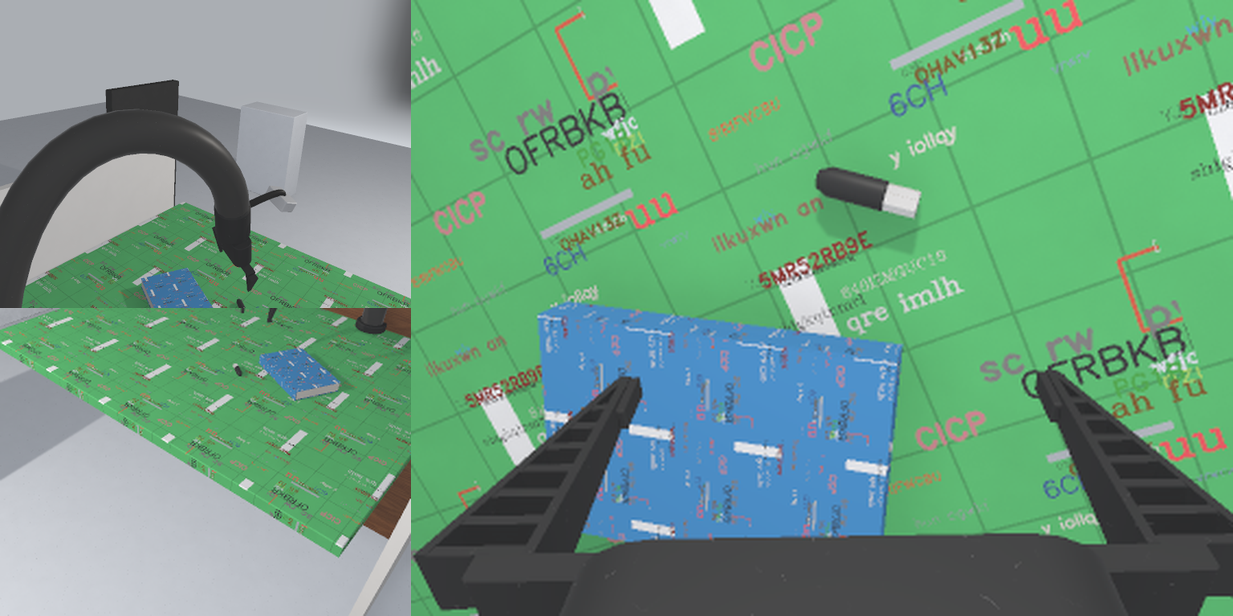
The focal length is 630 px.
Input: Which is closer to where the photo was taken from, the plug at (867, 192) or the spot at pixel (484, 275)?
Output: The plug at (867, 192).
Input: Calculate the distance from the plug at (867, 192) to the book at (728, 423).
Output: 0.131 m.
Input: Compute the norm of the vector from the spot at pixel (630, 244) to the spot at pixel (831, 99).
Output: 0.127 m.
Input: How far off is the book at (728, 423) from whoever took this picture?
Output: 0.312 m.
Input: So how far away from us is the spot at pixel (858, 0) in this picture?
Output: 0.269 m.
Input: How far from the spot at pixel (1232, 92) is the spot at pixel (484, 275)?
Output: 0.370 m.
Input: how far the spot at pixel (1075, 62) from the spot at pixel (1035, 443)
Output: 0.175 m.
